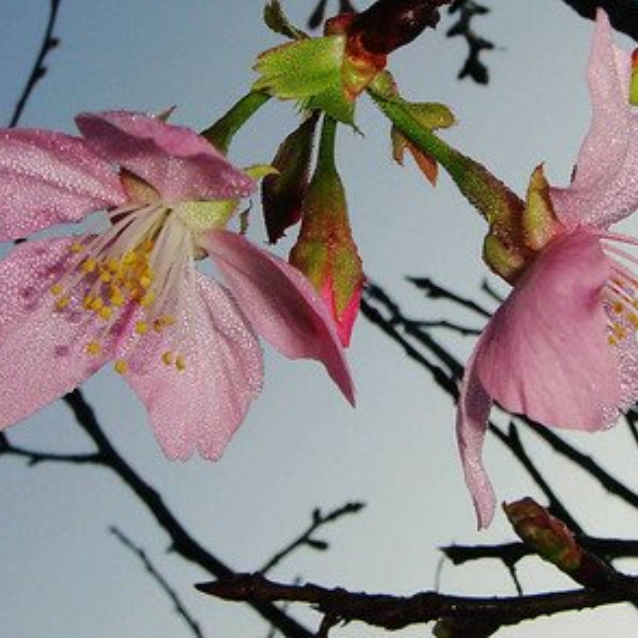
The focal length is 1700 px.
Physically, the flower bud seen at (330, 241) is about 15 mm in length.
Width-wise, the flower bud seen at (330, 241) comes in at 4 mm.
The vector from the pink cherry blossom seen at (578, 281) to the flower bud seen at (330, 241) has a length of 18 mm.
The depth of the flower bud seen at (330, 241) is 116 mm.
